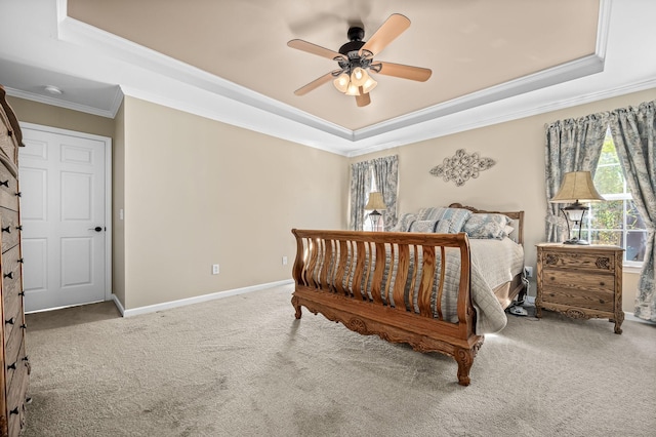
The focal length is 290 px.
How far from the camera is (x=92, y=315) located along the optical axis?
117 inches

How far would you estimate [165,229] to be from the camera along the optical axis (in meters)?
3.21

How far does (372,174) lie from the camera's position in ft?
16.8

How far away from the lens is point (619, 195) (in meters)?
2.97

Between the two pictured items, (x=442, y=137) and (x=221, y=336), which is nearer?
(x=221, y=336)

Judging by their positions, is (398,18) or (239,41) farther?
(239,41)

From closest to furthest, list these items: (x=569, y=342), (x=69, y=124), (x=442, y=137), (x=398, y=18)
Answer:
1. (x=398, y=18)
2. (x=569, y=342)
3. (x=69, y=124)
4. (x=442, y=137)

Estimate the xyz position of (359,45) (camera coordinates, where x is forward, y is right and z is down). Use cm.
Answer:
(223, 24, -134)

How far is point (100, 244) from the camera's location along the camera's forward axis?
11.6 feet

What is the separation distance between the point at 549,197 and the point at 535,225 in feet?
1.16

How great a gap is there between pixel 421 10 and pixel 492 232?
7.76 feet

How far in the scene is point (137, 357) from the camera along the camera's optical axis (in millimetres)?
2041

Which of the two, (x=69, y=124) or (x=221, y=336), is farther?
(x=69, y=124)

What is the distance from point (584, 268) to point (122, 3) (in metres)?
4.31

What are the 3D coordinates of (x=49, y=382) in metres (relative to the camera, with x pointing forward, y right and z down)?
(1.72, -1.67, 0.98)

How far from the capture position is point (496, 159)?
371 cm

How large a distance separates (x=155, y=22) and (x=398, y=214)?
3.82 meters

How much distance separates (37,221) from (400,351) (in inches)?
156

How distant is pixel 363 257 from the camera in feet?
7.38

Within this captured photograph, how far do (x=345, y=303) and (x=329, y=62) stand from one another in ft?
7.24

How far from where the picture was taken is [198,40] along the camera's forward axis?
2400 millimetres

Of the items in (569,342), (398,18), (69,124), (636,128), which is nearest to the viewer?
(398,18)

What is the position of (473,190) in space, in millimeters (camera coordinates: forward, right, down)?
(3902, 1968, -383)
